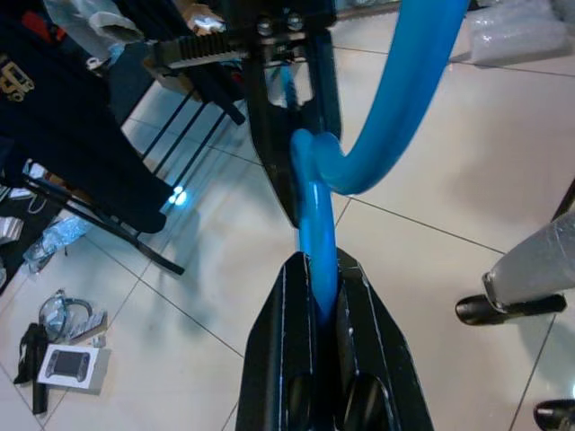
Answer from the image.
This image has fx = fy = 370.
<question>camera to the surface at x=48, y=189 longer than camera to the surface at x=163, y=233? Reply YES or NO.</question>
<answer>NO</answer>
<question>Which object has the greater depth, the surface at x=113, y=365 or the surface at x=63, y=82?</question>
<answer>the surface at x=113, y=365</answer>
<question>depth from camera for the surface at x=252, y=364
[mm]</question>
<answer>about 69 millimetres</answer>
<question>Report the depth value at the surface at x=558, y=48. [mm]</question>
<answer>about 1104 millimetres</answer>
<question>Along the viewing direction, how far away is the surface at x=195, y=345, in mm?</question>
<answer>about 1081 millimetres</answer>
